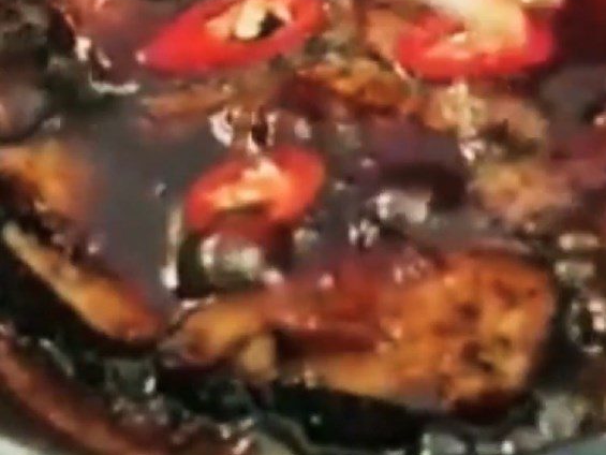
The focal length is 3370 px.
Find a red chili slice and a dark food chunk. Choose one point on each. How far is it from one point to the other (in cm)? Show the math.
Red chili slice: at (236, 30), depth ≈ 51.8 cm
Dark food chunk: at (396, 328), depth ≈ 47.7 cm
Difference in the image plane ≈ 4.9 cm
Depth difference = 51.8 - 47.7 = 4.1 cm
Total distance = √(difference in the image plane² + depth difference²) = √(4.9² + 4.1²) = 6.4 cm
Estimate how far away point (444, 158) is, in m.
0.498
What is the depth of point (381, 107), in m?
0.507
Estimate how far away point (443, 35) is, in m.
0.512
